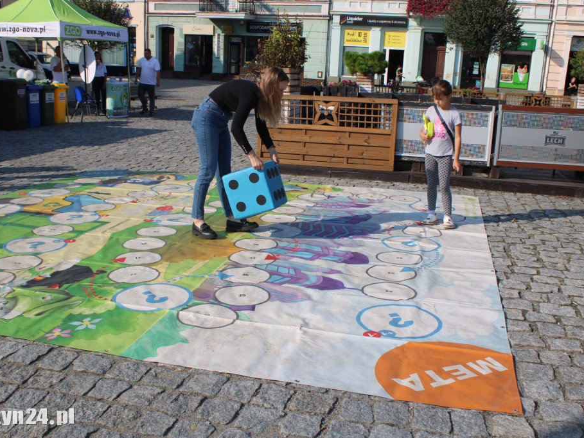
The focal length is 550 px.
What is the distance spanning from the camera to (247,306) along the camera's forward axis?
3.79 meters

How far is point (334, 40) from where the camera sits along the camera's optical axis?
32.1m

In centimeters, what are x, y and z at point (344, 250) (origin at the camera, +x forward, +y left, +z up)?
(500, -47, -29)

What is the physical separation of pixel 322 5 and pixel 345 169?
26047 mm

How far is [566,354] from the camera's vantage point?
10.9 ft

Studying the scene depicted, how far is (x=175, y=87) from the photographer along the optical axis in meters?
27.7

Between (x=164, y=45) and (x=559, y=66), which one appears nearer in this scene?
(x=559, y=66)

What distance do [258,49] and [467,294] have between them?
32.0 m

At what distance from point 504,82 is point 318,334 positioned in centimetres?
2966

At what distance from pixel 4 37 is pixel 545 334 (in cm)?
1546

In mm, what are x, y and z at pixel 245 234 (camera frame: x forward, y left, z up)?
(5406, 453, -148)

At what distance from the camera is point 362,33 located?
3149 cm

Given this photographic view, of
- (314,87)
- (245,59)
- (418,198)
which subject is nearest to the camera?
(418,198)

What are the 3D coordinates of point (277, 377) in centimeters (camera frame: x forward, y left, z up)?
(297, 8, -85)

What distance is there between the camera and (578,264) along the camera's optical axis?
4927 mm

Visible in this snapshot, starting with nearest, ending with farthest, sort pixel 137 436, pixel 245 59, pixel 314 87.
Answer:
1. pixel 137 436
2. pixel 314 87
3. pixel 245 59

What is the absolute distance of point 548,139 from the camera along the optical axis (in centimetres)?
789

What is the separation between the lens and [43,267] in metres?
4.31

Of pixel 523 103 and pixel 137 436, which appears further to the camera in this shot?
pixel 523 103

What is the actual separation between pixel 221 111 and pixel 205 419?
3.06m

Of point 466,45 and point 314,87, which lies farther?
point 466,45

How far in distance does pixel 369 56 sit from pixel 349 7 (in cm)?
1728

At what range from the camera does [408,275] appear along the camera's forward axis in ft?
14.7
